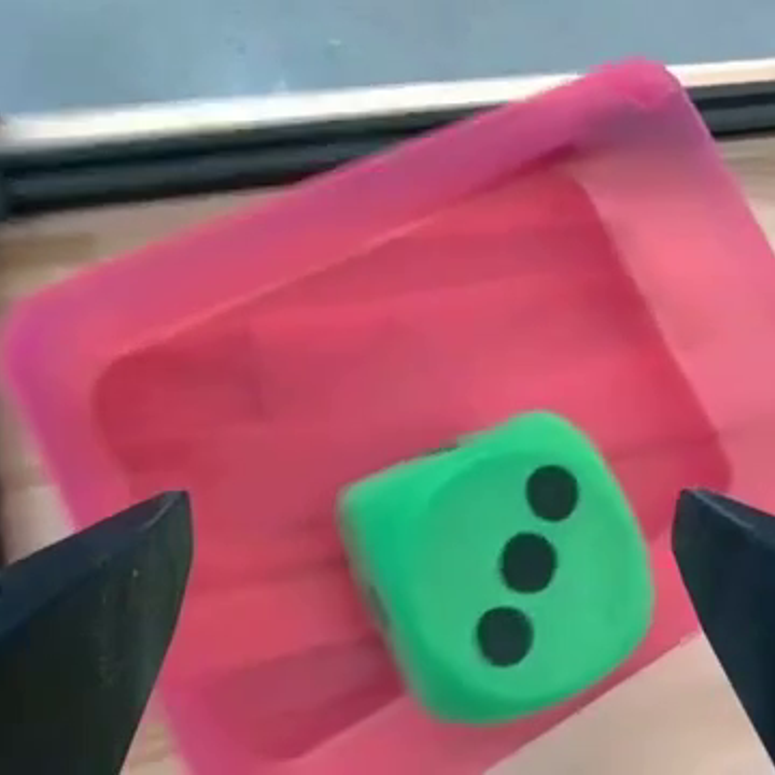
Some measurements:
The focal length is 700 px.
**Which way in the frame, right or left, does the translucent pink plastic tray at (526, 265) need to be nudged to align with the gripper?**
left

**Considering only the image, should the green die be slid left or right to align with the gripper?**
left

**To land on the green die, should the translucent pink plastic tray at (526, 265) move up or down on screen?**
down

**relative to the camera, is the green die farther or closer than the translucent pink plastic tray at (526, 265)?**
closer

